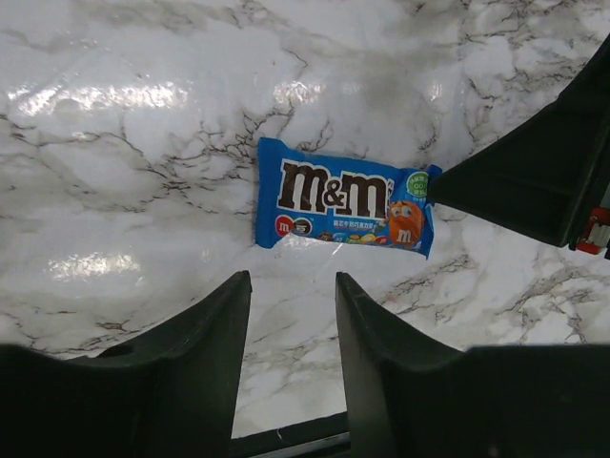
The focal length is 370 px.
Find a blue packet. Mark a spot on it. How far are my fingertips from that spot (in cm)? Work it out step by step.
Where the fingertips would meet: at (291, 280), depth ≈ 14.9 cm
Blue packet: at (316, 196), depth ≈ 22.6 cm
Forward = object depth - fingertip depth = 22.6 - 14.9 = 7.7 cm
Right of the fingertips ≈ 1.2 cm
Down from the fingertips ≈ -4.1 cm
Straight-line distance = √(forward² + right² + down²) = √(7.7² + 1.2² + (-4.1)²) = 8.8 cm
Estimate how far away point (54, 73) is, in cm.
18.3
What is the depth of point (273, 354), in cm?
25.9
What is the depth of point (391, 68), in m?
0.236
